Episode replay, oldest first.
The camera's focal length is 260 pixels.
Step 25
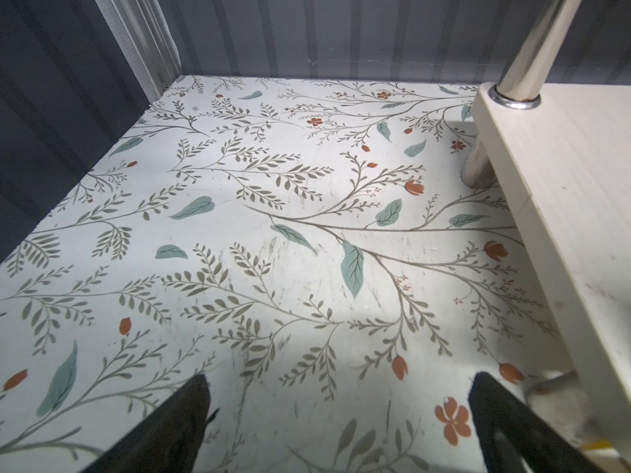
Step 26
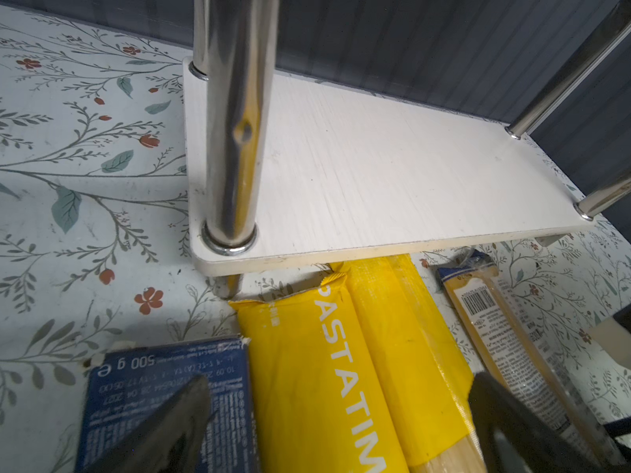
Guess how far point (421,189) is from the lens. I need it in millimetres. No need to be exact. About 240 millimeters.
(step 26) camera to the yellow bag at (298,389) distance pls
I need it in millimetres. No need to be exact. About 159 millimeters.
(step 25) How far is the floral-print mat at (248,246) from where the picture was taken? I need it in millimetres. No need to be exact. 188 millimeters or so.
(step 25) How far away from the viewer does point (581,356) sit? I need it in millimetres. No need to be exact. Approximately 80 millimeters.
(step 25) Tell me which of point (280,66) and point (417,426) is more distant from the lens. Point (280,66) is more distant.
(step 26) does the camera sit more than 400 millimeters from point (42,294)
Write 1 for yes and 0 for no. 0
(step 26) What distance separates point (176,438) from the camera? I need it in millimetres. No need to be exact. Roughly 80 millimeters.
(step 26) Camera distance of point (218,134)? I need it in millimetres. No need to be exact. Its depth is about 101 millimeters.
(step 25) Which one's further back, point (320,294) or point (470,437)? Point (320,294), it's more distant.
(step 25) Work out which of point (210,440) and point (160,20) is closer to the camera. Point (210,440) is the nearer one.
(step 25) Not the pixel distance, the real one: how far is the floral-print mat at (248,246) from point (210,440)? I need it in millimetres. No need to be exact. Approximately 103 millimeters.
